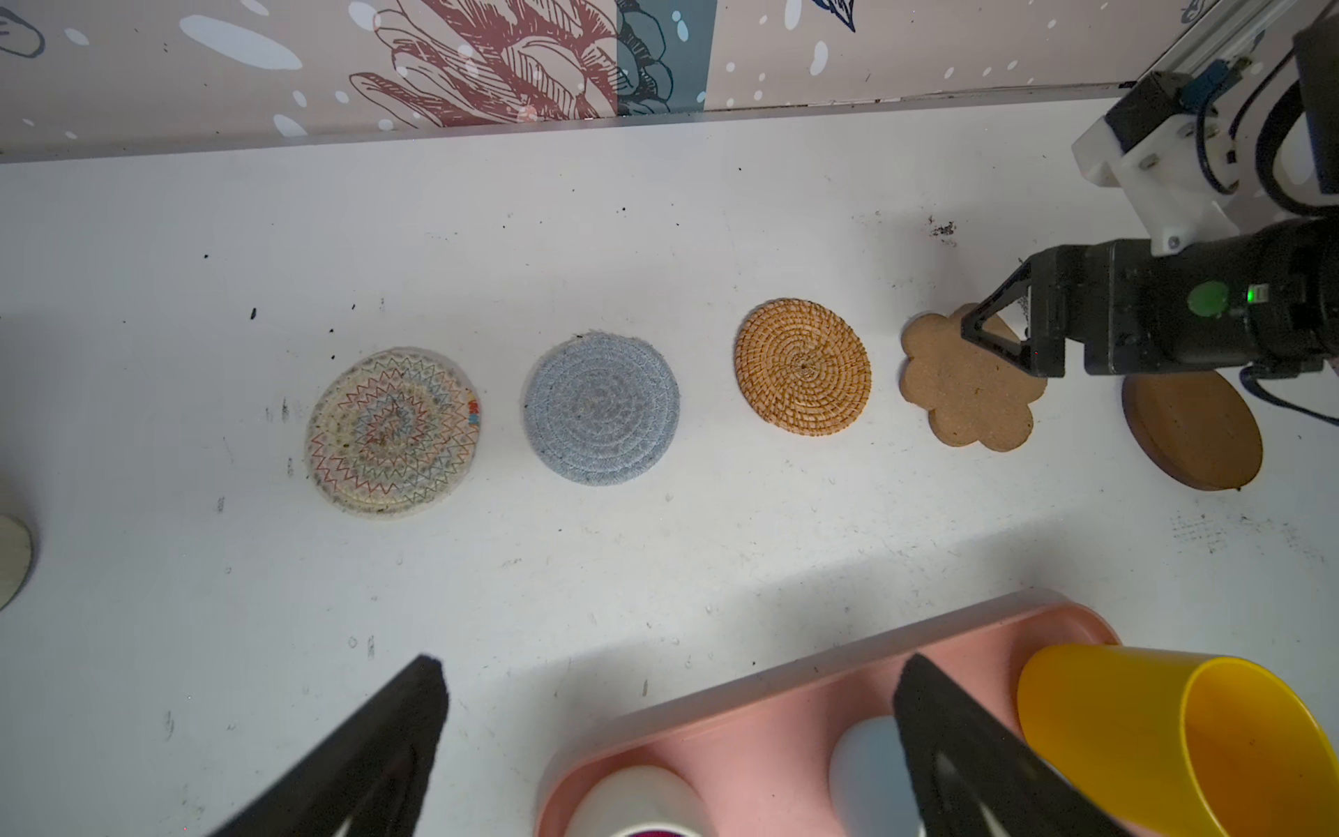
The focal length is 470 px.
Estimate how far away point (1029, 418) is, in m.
0.37
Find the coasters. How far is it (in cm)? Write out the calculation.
Pixel: (601, 409)
Opposite edges: (522, 408), (679, 408)
Size in pixels = 679 - 522 = 157 px
Real size ≈ 10.9 cm
Distance = focal length · real size / size in pixels = 470 · 10.9 / 157 = 32.6 cm
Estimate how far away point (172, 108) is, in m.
0.37
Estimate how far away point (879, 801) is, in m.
0.21
